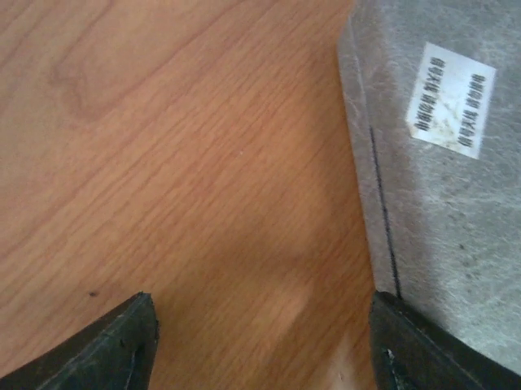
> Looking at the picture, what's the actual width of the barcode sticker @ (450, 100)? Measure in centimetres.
2.1 centimetres
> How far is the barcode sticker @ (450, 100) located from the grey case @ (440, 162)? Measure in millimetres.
17 millimetres
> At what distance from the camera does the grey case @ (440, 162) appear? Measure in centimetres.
7.7 centimetres
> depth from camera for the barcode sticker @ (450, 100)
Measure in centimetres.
8.0 centimetres
